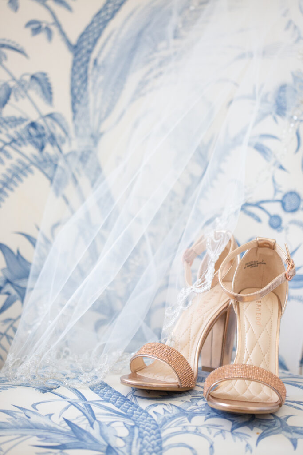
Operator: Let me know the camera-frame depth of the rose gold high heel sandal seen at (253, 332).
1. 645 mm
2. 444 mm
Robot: 1
